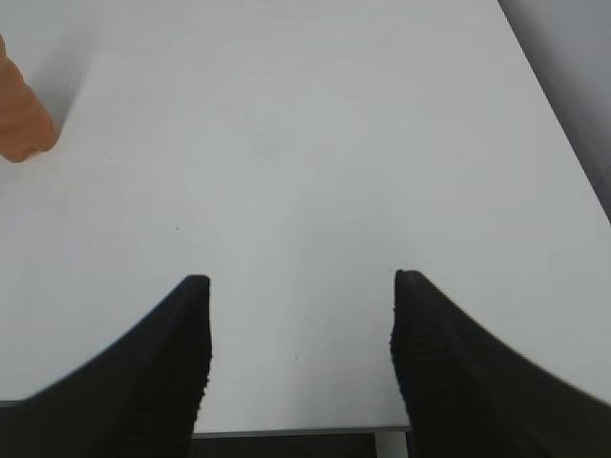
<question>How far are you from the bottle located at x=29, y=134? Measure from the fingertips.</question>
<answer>~40.7cm</answer>
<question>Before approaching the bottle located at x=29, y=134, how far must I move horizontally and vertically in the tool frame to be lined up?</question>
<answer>24.2cm left / 4.0cm down</answer>
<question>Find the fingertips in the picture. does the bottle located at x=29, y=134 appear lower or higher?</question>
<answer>higher</answer>
